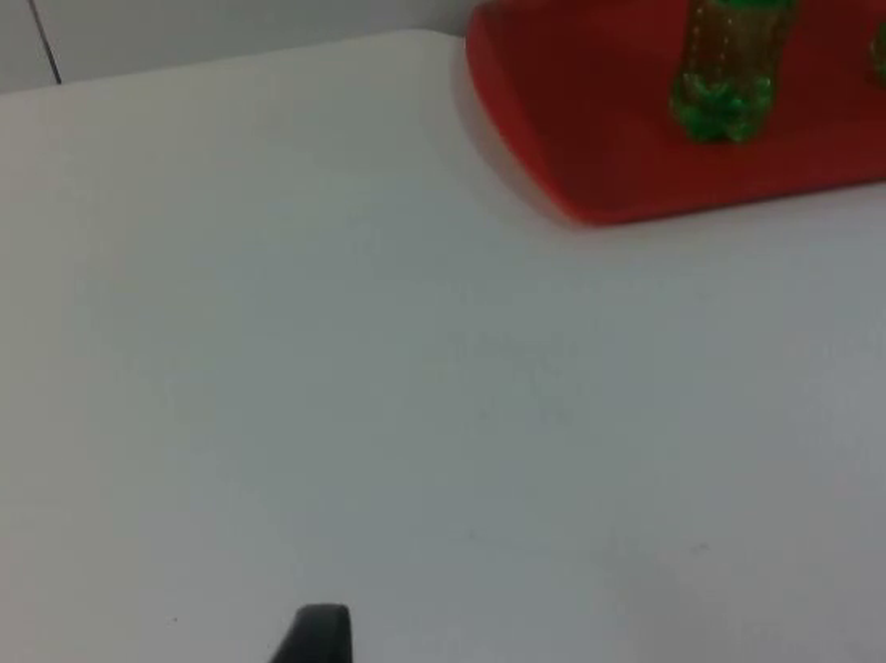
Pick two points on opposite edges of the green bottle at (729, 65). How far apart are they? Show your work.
Physical size ~ 5.6 cm
Opposite edges: (683, 56), (775, 74)
Size in pixels = sqrt((775 - 683)**2 + (74 - 56)**2) = 94 px
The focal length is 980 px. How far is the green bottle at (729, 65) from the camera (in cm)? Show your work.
Depth = focal length * physical size / size in pixels = 980 * 5.6 / 94 = 58.4 cm
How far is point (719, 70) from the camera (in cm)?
59.9
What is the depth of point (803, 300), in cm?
55.7
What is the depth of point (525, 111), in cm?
64.1
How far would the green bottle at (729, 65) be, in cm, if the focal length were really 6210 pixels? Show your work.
Depth = focal length * physical size / size in pixels = 6210 * 5.6 / 94 = 370.0 cm
